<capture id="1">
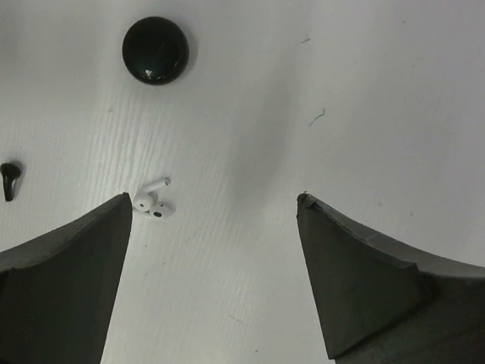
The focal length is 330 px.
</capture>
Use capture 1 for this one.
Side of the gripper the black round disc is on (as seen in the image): left
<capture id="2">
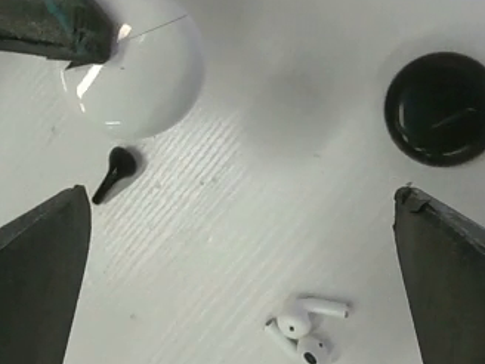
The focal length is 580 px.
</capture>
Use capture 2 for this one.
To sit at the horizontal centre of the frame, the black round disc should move left.
